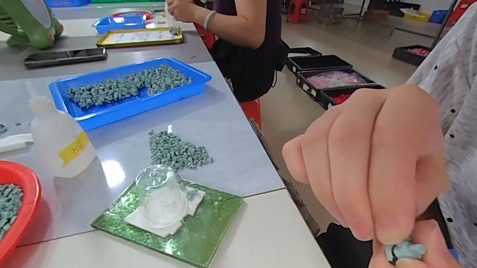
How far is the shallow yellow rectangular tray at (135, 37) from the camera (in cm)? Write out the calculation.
Opposite edges: (97, 40), (183, 35)
True size ≈ 27.9 cm
Apparent size = √((183 − 97)² + (40 − 35)²) = 86 px
Focal length ≈ 220 px
Distance from the camera = focal length × true size / apparent size = 220 × 27.9 / 86 = 71.4 cm
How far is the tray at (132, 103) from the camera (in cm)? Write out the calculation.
Opposite edges: (59, 109), (208, 74)
True size ≈ 25.9 cm
Apparent size = √((208 − 59)² + (109 − 74)²) = 153 px
Distance from the camera = focal length × true size / apparent size = 220 × 25.9 / 153 = 37.2 cm
